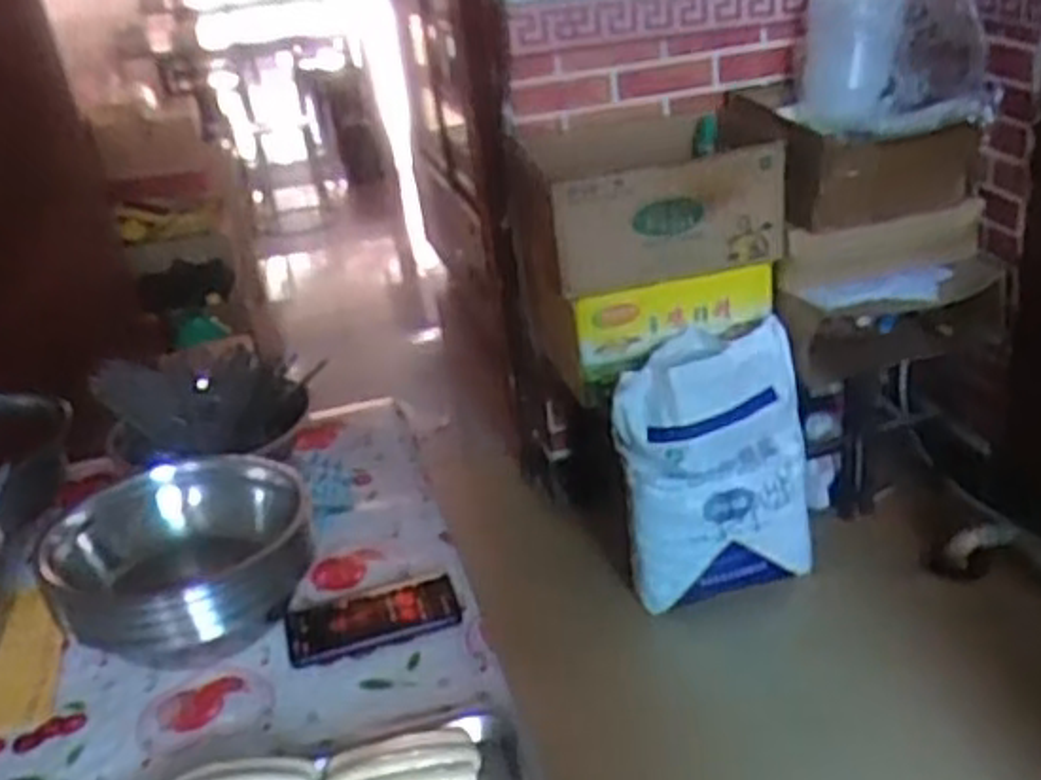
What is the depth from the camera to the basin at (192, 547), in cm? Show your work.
Edges: (35, 558), (315, 558)
Real span parallel to the image plane ~ 27.8 cm
Span in the image = 315 - 35 = 280 px
Focal length ~ 1060 px
Depth = focal length * real span / span in the image = 1060 * 27.8 / 280 = 105.2 cm
